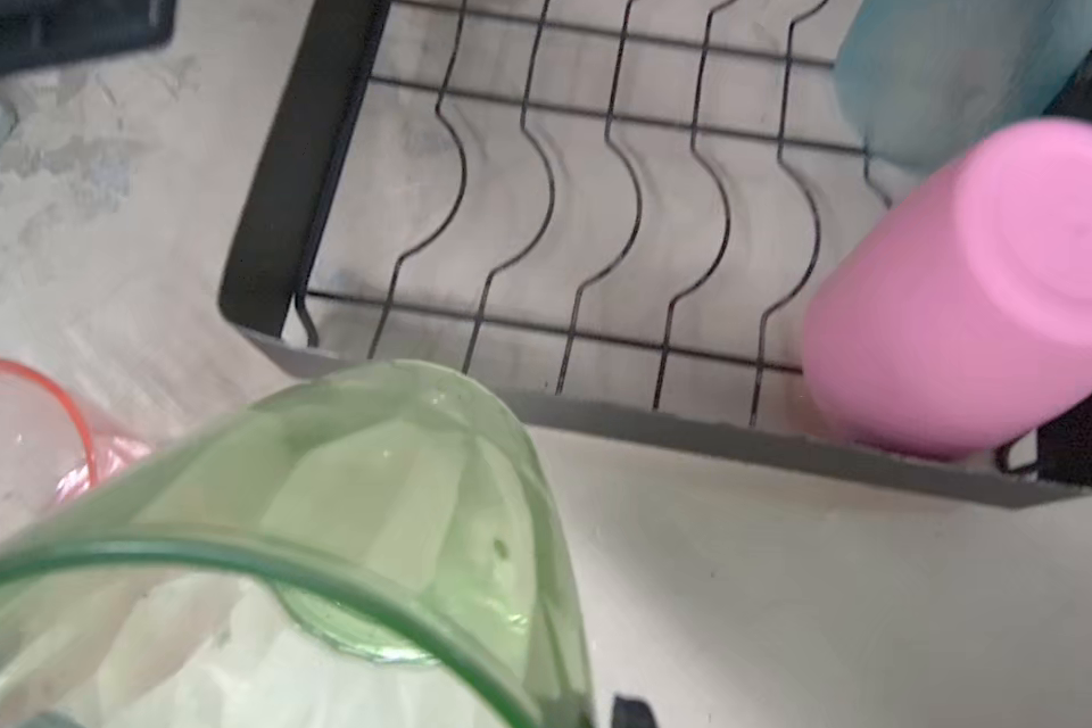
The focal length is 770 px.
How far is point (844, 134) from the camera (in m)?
0.334
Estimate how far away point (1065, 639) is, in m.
0.284
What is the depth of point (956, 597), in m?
0.288
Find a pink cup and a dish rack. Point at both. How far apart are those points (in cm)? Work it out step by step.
Pink cup: pixel (1015, 281), depth: about 19.1 cm
Dish rack: pixel (568, 181), depth: about 33.0 cm
Offset in the image plane: about 12.4 cm
Depth offset = 33.0 - 19.1 = 13.9 cm
Distance = sqrt(offset in the image plane^2 + depth offset^2) = sqrt(12.4^2 + 13.9^2) = 18.6 cm
